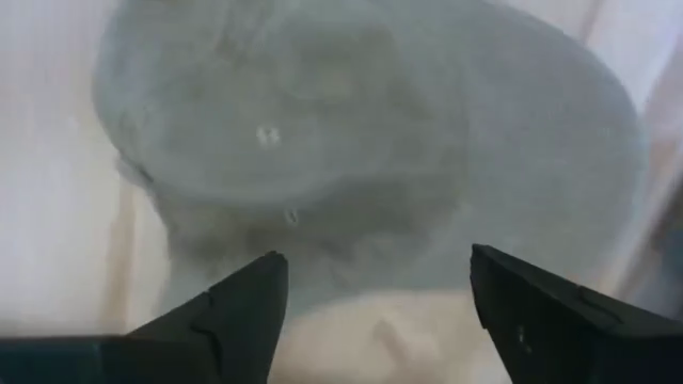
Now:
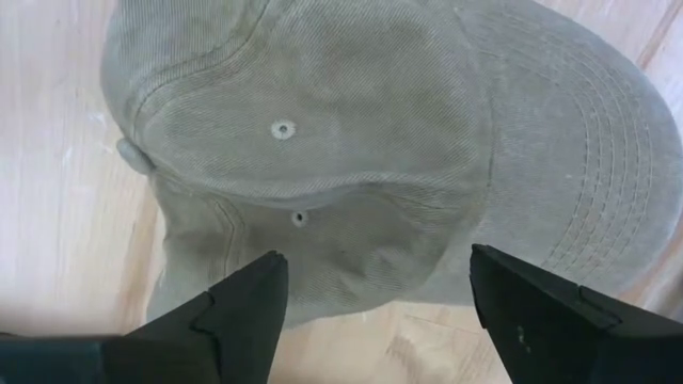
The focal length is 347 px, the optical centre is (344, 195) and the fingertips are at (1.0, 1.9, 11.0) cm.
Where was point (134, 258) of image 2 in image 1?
[115, 258]
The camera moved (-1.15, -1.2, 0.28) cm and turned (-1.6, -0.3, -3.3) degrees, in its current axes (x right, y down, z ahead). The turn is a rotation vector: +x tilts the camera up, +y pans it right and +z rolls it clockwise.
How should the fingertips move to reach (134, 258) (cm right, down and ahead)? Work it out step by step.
Match in image 1: (115, 258)
Lens distortion: small
Without the rotation = (115, 258) rotated by (1.6, 0.3, 3.3) degrees = (116, 235)
Disparity in y = 235 - 258 = -23 px
Pixels from centre = 235 - 195 = 40 px
Depth = (focal length * move down - pixels from centre * move ahead) / disparity = (347 * (-1.2) - 40 * 0.28) / (-23) = (-416.4 - 11.2) / (-23) = -427.6 / (-23) = 18.6 cm
Right of the camera = (x - centre x) * depth / focal length = (134 - 344) * 18.6 / 347 = -11.3 cm
Down from the camera = (y - centre y) * depth / focal length = (258 - 195) * 18.6 / 347 = 3.4 cm
From the fingertips = (right, down, depth) - fingertips = (-11.3, 3.4, 18.6) - (1.0, 1.9, 11.0) = (-12.3, 1.5, 7.6) cm
Between the fingers? no
